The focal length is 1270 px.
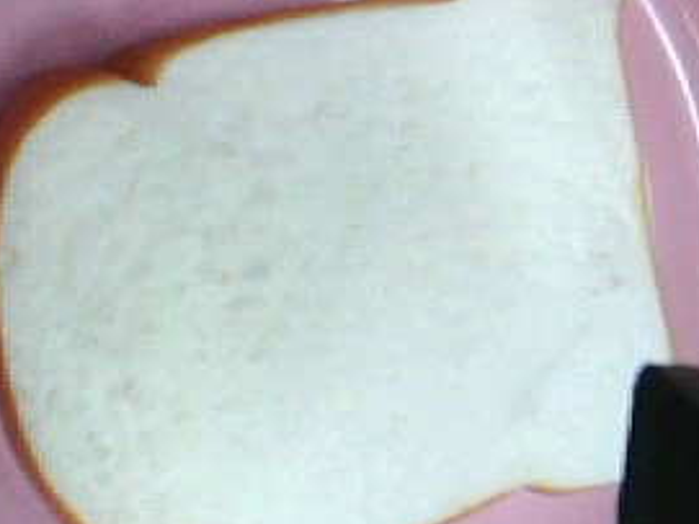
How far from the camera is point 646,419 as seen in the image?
0.389ft

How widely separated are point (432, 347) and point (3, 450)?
80 mm

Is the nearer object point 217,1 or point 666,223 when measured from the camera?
point 217,1

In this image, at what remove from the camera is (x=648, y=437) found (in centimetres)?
11.8

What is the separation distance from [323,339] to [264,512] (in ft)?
0.10

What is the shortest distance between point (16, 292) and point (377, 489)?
0.07 meters

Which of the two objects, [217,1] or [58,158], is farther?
[217,1]

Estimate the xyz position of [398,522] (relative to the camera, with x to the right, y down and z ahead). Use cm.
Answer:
(0.9, 4.7, 24.0)

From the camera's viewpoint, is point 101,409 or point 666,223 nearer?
point 101,409

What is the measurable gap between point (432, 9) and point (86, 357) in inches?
3.49

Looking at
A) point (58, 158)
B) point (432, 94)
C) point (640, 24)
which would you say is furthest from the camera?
point (640, 24)

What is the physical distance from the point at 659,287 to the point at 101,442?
0.12 m

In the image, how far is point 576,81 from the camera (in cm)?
24.8

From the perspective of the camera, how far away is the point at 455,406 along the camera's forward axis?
0.24 m

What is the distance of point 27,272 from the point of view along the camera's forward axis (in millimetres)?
212

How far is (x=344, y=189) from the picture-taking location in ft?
0.75

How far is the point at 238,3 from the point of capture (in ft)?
0.78

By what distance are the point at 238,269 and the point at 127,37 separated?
0.161ft

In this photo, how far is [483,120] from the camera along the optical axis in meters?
0.24

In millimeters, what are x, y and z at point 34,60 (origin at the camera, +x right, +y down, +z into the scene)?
(-57, -36, 225)

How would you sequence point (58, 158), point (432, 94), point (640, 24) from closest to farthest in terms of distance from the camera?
point (58, 158) → point (432, 94) → point (640, 24)

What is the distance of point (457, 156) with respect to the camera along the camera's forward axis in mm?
235

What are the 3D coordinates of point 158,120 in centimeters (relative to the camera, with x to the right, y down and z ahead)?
(-3.3, -2.4, 21.6)
